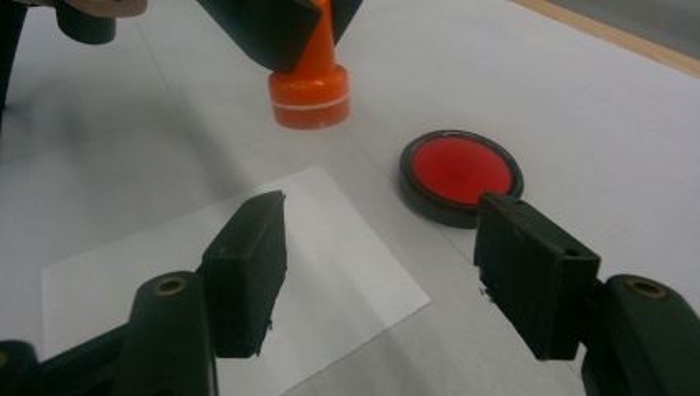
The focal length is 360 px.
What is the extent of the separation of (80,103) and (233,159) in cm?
13.4

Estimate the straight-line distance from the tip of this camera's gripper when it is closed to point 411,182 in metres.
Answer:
0.086

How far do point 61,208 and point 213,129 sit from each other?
9.5cm

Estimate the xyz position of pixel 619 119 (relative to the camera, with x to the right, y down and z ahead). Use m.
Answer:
(0.197, -0.057, 0.259)

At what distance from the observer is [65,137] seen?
0.229 meters

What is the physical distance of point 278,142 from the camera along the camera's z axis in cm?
23.2

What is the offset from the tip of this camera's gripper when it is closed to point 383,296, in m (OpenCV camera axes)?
(0.007, 0.038, 0.049)

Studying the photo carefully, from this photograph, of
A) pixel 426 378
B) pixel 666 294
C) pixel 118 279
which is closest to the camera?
pixel 666 294

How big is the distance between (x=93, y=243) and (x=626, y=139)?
1.081 feet

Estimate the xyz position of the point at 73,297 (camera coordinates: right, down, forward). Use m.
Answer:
(-0.122, 0.044, 0.157)

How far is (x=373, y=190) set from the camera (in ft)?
0.674

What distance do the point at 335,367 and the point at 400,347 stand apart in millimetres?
27

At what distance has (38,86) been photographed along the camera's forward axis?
0.266 metres

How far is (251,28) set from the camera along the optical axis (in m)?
0.089

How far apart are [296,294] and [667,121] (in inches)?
11.44

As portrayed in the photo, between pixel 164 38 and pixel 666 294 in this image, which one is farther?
pixel 164 38

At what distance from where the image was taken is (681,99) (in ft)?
0.912

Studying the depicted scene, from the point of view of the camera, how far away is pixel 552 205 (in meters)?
0.201

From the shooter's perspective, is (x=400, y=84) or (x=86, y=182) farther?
(x=400, y=84)

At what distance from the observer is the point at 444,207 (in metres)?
0.184

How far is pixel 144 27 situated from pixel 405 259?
1.098 feet

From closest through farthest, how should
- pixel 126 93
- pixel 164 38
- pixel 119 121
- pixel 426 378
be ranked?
pixel 426 378, pixel 119 121, pixel 126 93, pixel 164 38

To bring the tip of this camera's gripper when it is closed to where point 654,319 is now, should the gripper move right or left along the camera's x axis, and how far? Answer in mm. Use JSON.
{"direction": "right", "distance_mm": 40}

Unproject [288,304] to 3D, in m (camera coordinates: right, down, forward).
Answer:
(-0.027, 0.047, 0.157)

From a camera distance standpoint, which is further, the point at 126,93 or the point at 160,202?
the point at 126,93

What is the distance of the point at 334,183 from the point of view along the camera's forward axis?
0.208 meters

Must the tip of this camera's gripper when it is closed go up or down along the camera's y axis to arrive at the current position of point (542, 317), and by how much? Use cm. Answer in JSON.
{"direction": "down", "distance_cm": 1.8}
